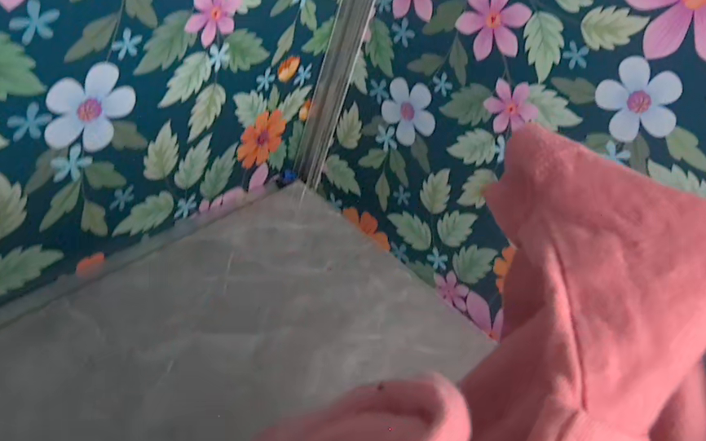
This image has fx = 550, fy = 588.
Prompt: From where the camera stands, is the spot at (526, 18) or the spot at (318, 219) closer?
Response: the spot at (526, 18)

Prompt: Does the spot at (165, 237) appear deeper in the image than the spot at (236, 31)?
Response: yes

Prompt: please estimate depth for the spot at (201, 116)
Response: 65.7 centimeters

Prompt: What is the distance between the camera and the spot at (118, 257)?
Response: 67.3 centimeters

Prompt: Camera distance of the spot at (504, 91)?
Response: 65.3 centimeters

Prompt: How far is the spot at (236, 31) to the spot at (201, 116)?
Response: 10.5 centimeters

